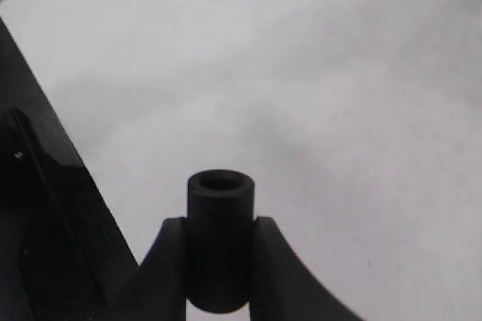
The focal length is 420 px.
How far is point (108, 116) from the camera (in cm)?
48.2
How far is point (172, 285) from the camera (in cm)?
8.2
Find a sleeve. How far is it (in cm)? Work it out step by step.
Position in the image: (221, 240)
Opposite edges: (220, 169), (220, 313)
Size in the image = 313 - 169 = 144 px
Physical size: about 3.8 cm
Depth = focal length * physical size / size in the image = 420 * 3.8 / 144 = 11.1 cm
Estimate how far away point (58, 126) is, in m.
0.505
